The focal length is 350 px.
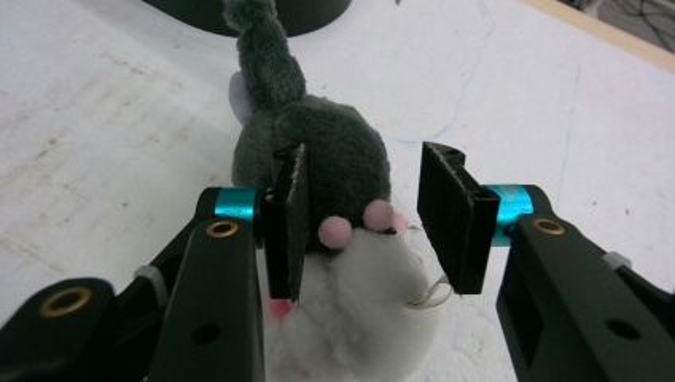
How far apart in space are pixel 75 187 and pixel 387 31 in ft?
0.67

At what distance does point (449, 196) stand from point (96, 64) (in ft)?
0.63

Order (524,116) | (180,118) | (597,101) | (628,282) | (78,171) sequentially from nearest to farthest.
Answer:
1. (628,282)
2. (78,171)
3. (180,118)
4. (524,116)
5. (597,101)

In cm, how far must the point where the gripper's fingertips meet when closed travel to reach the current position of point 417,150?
9.2

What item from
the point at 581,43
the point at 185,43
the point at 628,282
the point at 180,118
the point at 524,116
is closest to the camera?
the point at 628,282

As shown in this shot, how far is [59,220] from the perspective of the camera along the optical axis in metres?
0.14

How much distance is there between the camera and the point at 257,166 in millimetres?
115

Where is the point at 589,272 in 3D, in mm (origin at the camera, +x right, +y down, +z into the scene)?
(45, 15, 62)

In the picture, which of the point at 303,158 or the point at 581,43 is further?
the point at 581,43

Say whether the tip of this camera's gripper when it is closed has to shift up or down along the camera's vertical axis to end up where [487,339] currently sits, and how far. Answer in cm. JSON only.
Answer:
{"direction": "down", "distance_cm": 5.8}

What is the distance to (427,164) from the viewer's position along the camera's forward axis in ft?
0.37

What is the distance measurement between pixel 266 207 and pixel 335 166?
0.04 m

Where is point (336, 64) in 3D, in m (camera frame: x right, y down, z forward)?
(0.000, -0.078, 0.213)

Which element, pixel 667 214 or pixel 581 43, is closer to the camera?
pixel 667 214

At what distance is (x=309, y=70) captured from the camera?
20.6 centimetres

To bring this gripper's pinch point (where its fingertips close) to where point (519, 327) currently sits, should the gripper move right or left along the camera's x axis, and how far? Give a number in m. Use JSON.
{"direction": "right", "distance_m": 0.030}

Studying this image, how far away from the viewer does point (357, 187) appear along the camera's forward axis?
11.0 centimetres

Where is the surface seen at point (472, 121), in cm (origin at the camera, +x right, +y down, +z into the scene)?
(8.2, -4.2, 21.0)

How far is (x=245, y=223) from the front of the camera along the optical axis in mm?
76

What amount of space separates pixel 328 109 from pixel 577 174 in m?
0.17

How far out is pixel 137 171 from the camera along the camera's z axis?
0.510 feet

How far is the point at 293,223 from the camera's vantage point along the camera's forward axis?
0.09 metres

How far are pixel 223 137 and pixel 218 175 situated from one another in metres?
0.02

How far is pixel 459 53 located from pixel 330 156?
0.18 meters

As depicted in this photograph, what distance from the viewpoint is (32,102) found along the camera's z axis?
0.536 ft

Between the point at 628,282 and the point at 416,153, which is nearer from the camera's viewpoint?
the point at 628,282

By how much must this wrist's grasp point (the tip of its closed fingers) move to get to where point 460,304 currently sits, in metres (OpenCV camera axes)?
(0.046, 0.044, 0.041)
